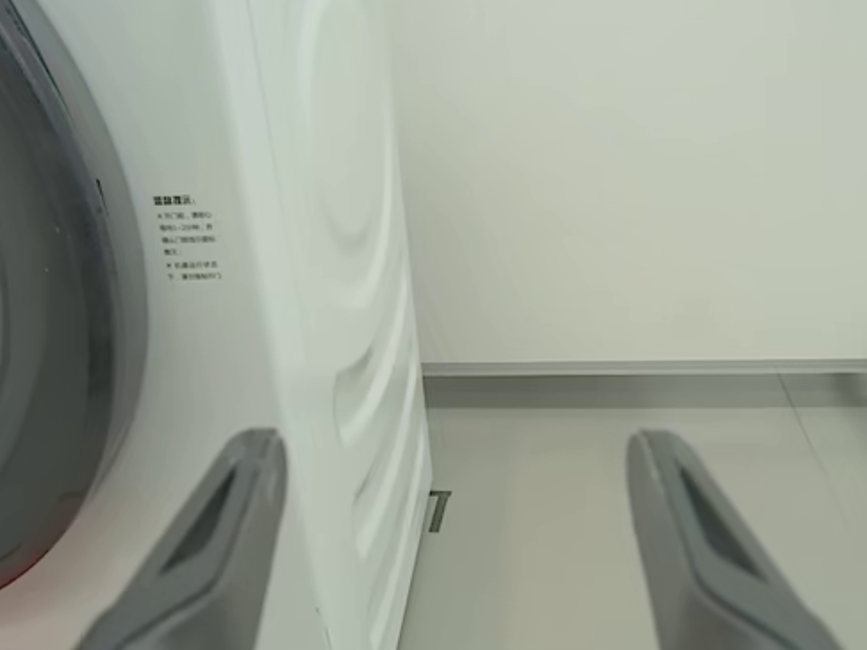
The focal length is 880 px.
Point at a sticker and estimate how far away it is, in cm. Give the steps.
Location: (181, 218)
Edges: (182, 193), (193, 282)
Span in the image = √((193 − 182)² + (282 − 193)²) = 90 px
True span ≈ 4.2 cm
Distance = focal length × true span ÷ span in the image = 880 × 4.2 ÷ 90 = 41.1 cm
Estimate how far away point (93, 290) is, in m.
0.401
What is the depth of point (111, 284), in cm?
40.4
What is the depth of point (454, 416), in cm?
107.9
